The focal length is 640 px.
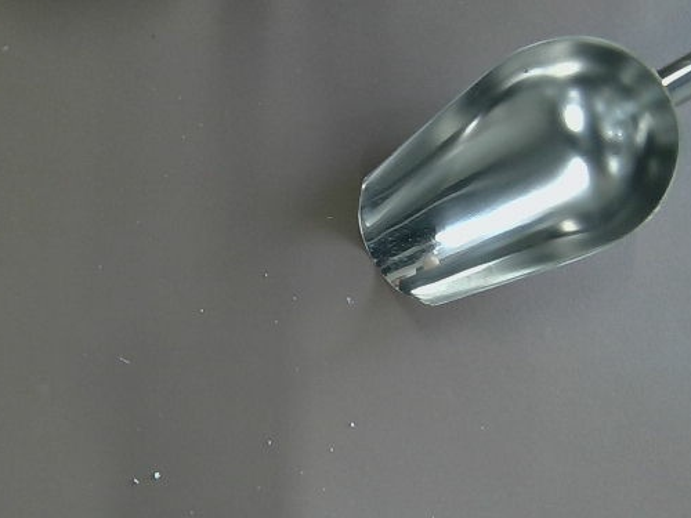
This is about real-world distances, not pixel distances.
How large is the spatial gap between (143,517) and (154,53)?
238 mm

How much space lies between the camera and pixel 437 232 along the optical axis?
30.6 cm

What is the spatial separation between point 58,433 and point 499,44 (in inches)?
11.82

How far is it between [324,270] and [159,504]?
0.145 metres

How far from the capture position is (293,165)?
33.0cm

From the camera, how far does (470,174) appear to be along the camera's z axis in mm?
302

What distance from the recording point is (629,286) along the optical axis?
32.2 centimetres

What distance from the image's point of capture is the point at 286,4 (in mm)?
335

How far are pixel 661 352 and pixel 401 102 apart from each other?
182 mm

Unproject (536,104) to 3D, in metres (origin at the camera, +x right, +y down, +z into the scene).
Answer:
(0.088, -0.071, 0.299)

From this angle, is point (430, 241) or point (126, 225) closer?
point (430, 241)

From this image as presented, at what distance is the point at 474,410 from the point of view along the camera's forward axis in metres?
0.319

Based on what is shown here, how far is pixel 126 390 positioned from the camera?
1.057 feet

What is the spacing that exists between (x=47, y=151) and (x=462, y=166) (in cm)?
21.1

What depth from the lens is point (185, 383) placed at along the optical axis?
322 millimetres

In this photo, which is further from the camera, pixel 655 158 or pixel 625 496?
pixel 625 496

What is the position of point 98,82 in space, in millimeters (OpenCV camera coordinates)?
(-128, -92, 334)

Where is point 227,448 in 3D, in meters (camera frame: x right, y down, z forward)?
(-0.060, 0.096, 0.319)

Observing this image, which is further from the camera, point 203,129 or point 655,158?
point 203,129

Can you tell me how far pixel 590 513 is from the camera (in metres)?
0.315

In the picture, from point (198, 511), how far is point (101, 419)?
6.8 centimetres
